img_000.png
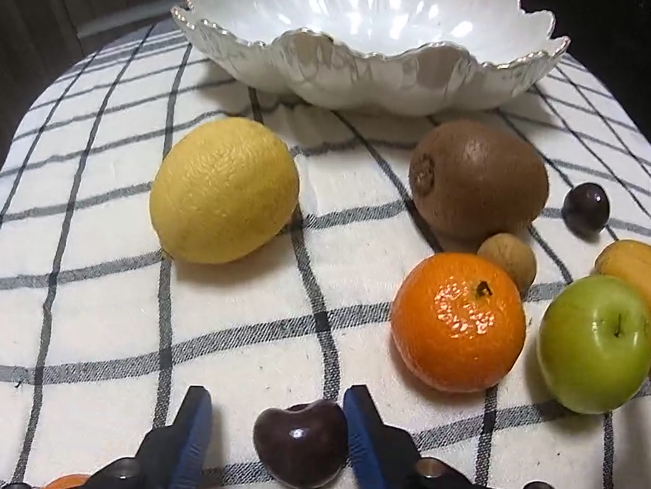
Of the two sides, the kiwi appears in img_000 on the right.
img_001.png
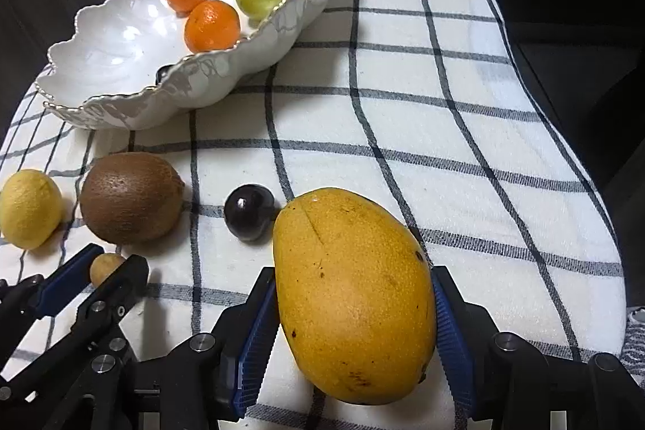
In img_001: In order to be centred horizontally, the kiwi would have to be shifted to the right.
